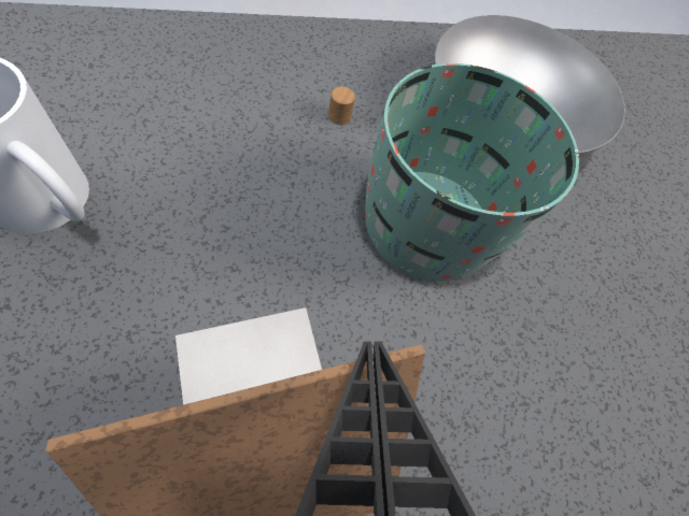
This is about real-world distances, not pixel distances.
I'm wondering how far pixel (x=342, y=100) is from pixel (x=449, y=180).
12.8 cm

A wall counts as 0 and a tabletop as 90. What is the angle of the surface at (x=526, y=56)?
44 deg

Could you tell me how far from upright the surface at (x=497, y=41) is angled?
38 deg

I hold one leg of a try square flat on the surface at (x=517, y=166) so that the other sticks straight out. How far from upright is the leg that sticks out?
86 deg

